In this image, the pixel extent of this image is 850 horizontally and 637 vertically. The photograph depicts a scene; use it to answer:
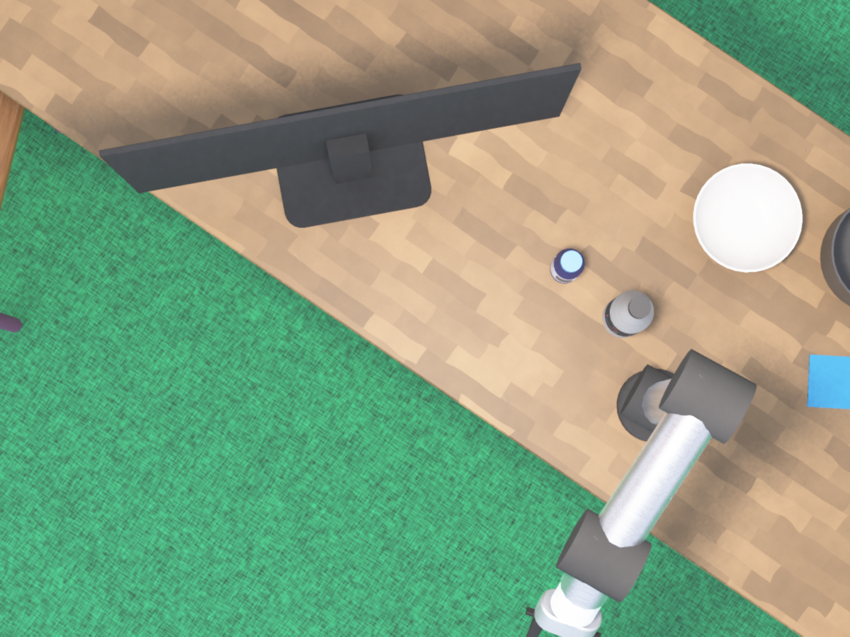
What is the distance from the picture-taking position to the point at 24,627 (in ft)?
12.46

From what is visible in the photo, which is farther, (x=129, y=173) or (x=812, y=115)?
(x=812, y=115)

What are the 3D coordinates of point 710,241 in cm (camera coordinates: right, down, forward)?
(41.9, -11.3, 304.9)

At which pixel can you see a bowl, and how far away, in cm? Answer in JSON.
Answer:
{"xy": [747, 217], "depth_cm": 306.7}

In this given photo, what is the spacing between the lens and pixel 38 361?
150.70 inches

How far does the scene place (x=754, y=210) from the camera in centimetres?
306.8

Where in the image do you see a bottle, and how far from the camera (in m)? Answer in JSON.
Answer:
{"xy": [627, 314], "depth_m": 2.865}

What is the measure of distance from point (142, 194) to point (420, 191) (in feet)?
3.10

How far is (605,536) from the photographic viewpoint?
8.220 ft

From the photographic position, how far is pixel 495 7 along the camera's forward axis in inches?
121.55

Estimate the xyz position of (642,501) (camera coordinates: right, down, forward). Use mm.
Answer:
(261, 220, 2493)

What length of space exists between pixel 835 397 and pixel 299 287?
31.74 inches

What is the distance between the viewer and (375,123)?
2731mm

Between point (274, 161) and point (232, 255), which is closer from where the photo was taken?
point (274, 161)

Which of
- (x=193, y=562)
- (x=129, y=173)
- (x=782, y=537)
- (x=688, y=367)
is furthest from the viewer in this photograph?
(x=193, y=562)

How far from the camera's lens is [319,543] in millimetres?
3812

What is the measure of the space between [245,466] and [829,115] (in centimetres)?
126.7

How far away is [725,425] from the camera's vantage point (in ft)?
8.08

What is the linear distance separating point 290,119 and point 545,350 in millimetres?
650
